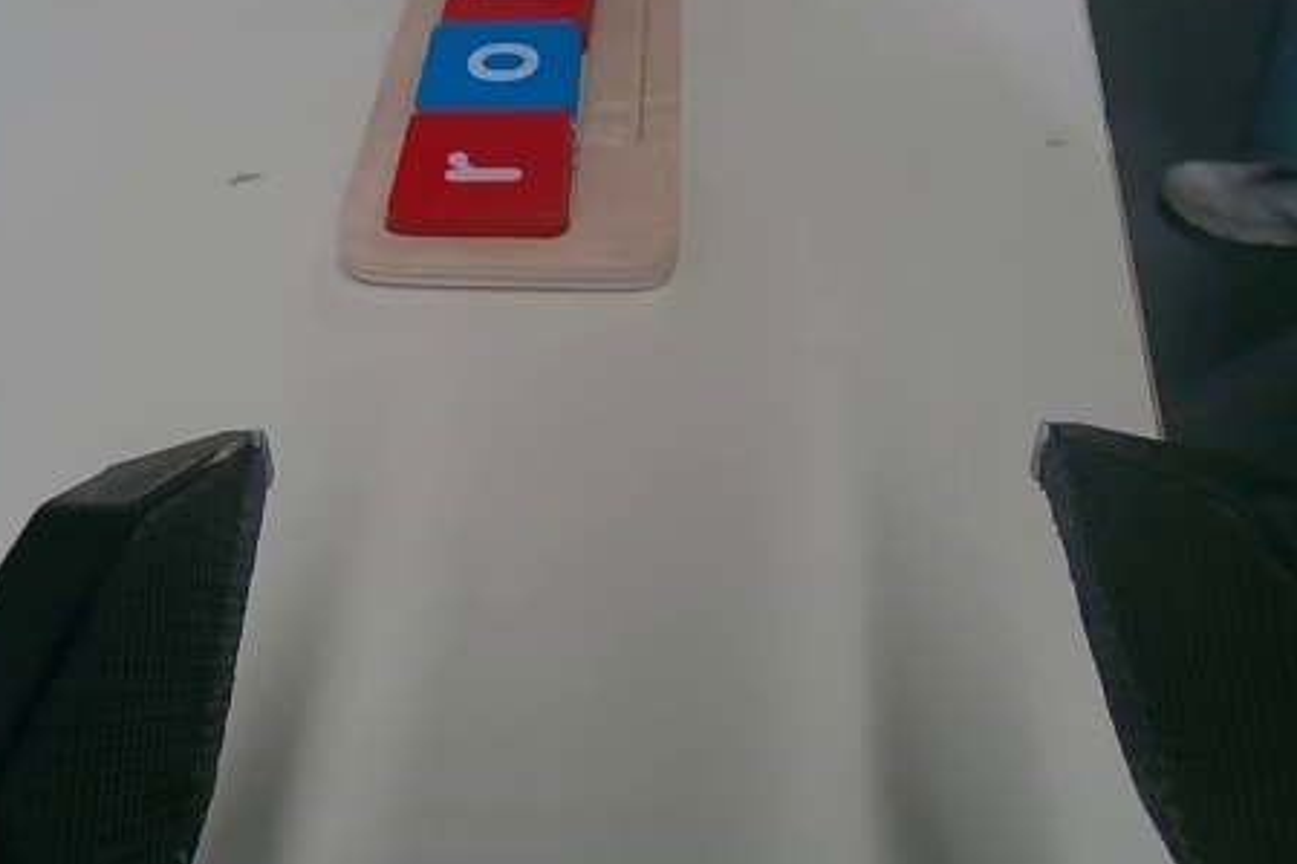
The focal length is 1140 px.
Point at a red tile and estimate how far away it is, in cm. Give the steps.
Pixel: (480, 174)
Edge pixels: (397, 174), (570, 174)
Size in the image = 570 − 397 = 173 px
Physical size ≈ 3.0 cm
Distance = focal length × physical size / size in the image = 1140 × 3.0 / 173 = 19.8 cm
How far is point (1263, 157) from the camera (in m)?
1.090
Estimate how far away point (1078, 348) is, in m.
0.177
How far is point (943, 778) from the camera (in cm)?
13.3
